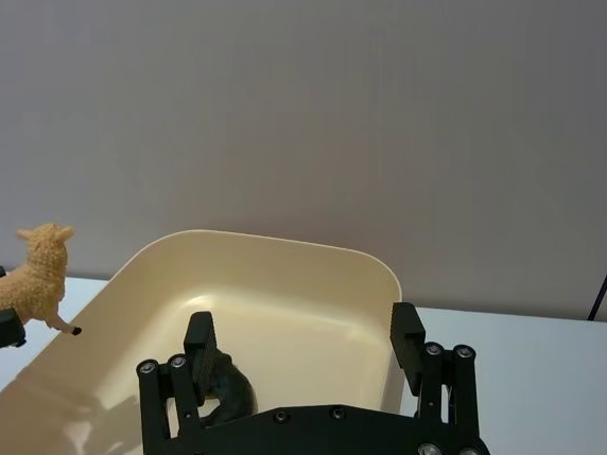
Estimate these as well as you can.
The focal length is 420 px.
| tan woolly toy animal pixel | (22, 284) |
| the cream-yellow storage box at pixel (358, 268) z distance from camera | 14.0 inches |
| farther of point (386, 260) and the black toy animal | point (386, 260) |
